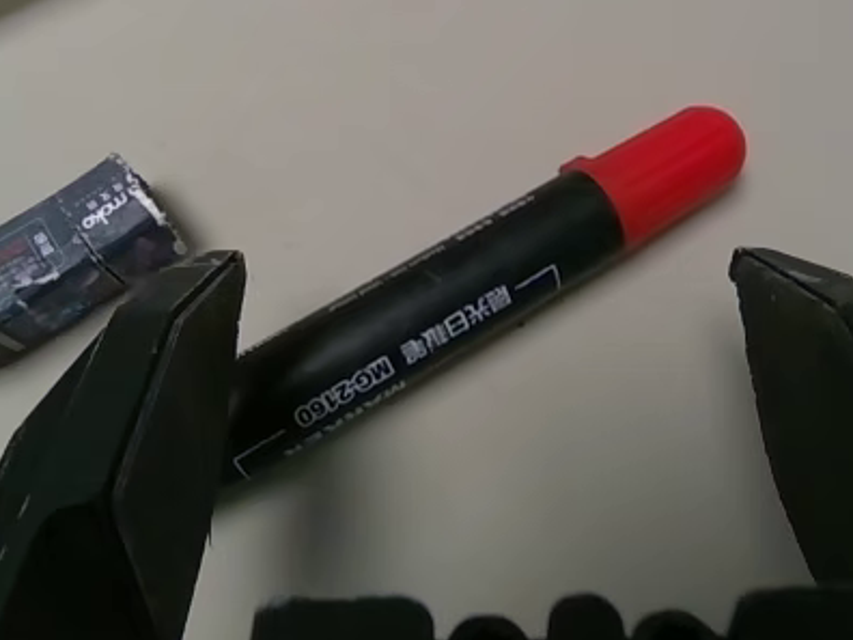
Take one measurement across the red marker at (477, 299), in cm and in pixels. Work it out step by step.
Actual span ≈ 1.9 cm
Edges: (443, 242), (499, 335)
Span in the image = √((499 - 443)² + (335 - 242)²) = 109 px
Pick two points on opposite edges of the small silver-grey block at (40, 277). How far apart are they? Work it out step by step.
Actual span ≈ 2.1 cm
Edges: (7, 223), (70, 326)
Span in the image = √((70 - 7)² + (326 - 223)²) = 121 px
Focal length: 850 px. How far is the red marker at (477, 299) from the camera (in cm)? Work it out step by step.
Distance from the camera = focal length × actual span / span in the image = 850 × 1.9 / 109 = 14.8 cm
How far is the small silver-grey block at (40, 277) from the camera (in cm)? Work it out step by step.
Distance from the camera = focal length × actual span / span in the image = 850 × 2.1 / 121 = 14.8 cm
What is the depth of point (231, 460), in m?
0.134
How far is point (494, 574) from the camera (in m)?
0.142
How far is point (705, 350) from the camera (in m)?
0.159
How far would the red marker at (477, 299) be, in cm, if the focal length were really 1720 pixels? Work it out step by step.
Distance from the camera = focal length × actual span / span in the image = 1720 × 1.9 / 109 = 30.0 cm
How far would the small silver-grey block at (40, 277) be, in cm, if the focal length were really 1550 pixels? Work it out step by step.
Distance from the camera = focal length × actual span / span in the image = 1550 × 2.1 / 121 = 26.9 cm
